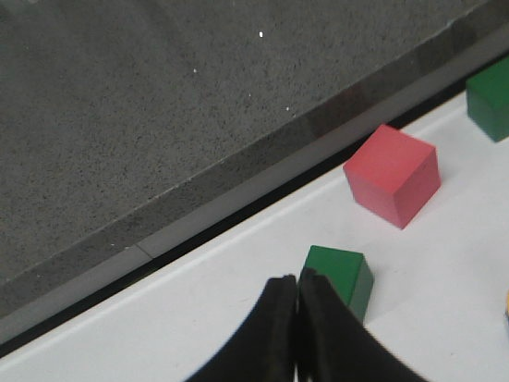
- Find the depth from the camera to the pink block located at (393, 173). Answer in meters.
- 0.396 m
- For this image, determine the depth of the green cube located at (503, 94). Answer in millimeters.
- 416 mm
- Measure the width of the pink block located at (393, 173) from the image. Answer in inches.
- 3.2 in
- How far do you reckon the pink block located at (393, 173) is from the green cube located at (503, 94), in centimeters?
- 12.9 cm
